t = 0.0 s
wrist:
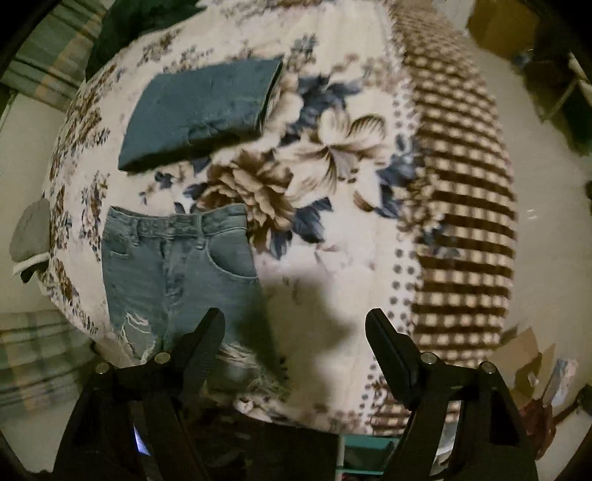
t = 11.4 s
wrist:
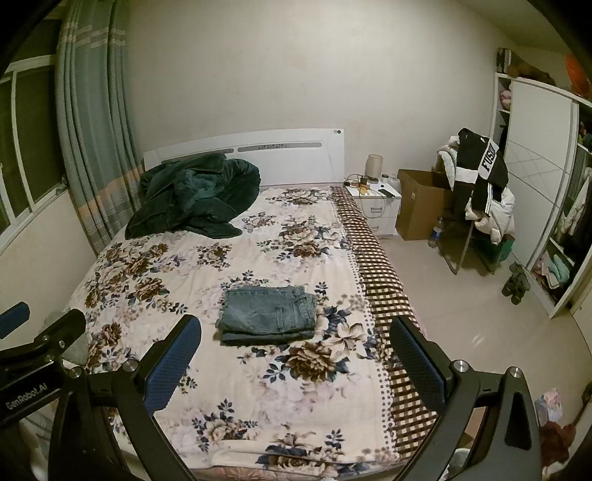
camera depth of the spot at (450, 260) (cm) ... 174.4
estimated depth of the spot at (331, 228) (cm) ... 132.7
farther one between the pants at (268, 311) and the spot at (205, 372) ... pants at (268, 311)
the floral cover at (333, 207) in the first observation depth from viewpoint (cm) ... 22.1
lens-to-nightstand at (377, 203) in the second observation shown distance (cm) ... 182.7
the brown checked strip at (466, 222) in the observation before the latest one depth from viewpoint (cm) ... 18.2
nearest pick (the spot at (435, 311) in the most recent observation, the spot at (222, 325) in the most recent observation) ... spot at (222, 325) in the most recent observation
